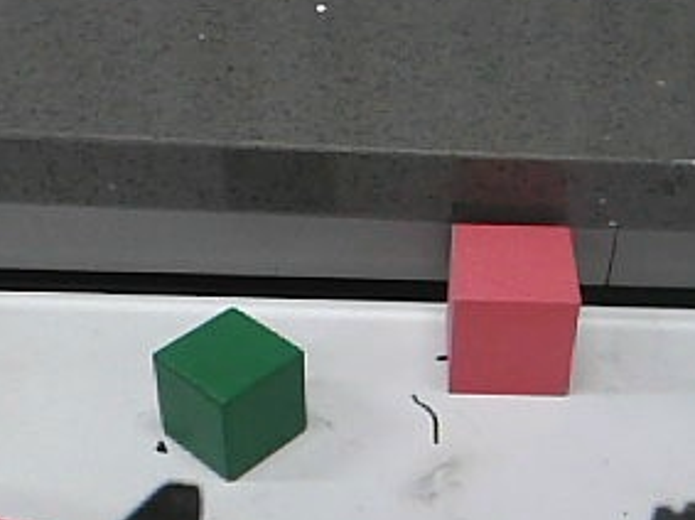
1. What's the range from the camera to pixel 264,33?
About 26.7 in.
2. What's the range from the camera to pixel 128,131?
About 23.6 in.
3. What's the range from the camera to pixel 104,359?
About 23.9 in.
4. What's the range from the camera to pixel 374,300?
About 25.5 in.
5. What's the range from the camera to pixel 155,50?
About 26.1 in.
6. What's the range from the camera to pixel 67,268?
About 25.7 in.
